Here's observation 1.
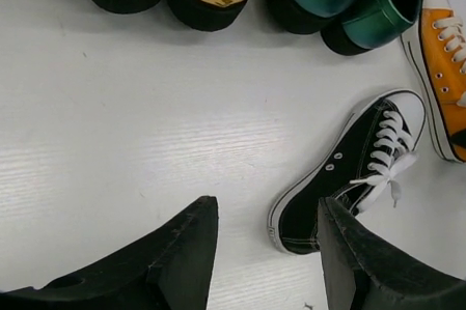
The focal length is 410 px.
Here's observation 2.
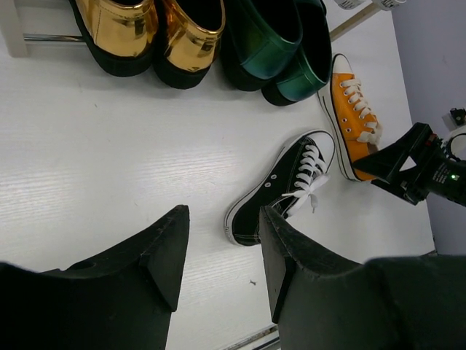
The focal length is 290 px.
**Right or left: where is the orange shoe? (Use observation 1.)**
Right

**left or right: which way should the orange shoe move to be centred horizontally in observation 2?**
Left

